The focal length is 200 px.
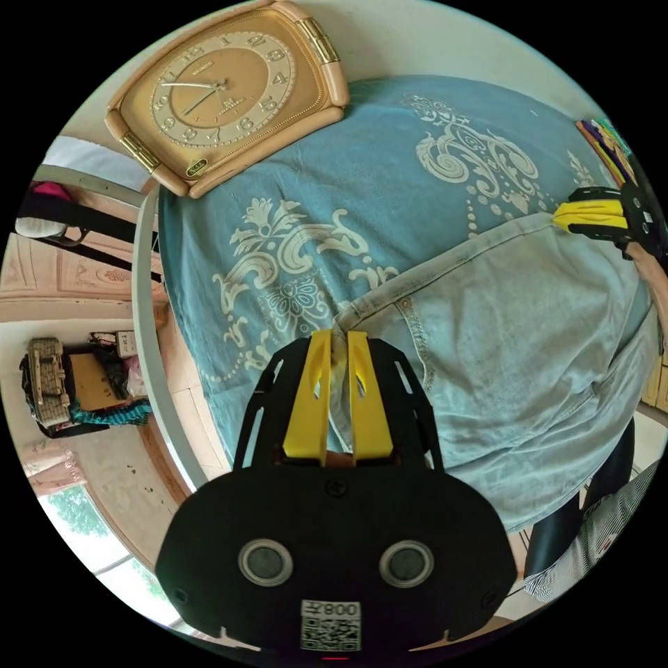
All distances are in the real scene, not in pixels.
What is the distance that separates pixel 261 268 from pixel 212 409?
1.045 feet

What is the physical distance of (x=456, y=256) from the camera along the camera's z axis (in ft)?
0.797

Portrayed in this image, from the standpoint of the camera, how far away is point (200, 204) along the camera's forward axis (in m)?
0.341

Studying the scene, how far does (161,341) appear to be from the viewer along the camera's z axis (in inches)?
54.69

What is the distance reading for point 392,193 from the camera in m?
0.259

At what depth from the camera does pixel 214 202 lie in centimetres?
33.6

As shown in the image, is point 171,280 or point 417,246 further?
point 171,280

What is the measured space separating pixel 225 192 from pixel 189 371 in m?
1.415

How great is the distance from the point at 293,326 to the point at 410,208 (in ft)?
0.883

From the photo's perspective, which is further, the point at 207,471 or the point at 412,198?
the point at 207,471

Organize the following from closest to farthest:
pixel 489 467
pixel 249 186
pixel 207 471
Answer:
1. pixel 489 467
2. pixel 249 186
3. pixel 207 471

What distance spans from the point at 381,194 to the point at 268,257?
219 millimetres

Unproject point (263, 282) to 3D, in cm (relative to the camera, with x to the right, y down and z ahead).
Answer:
(-12.6, -9.8, 31.8)

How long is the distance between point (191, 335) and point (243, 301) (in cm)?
16.6

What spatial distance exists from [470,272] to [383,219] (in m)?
0.157

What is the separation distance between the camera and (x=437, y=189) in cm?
24.1

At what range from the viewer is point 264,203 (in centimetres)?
31.0

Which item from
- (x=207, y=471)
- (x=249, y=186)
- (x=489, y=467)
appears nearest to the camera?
(x=489, y=467)

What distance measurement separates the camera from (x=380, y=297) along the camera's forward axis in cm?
26.7

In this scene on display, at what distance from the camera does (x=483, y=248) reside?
9.04 inches

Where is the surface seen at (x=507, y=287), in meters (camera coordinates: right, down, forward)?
(0.270, -0.083, 0.229)

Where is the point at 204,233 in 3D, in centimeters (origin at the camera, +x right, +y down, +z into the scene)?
(-29.3, -23.7, 34.1)
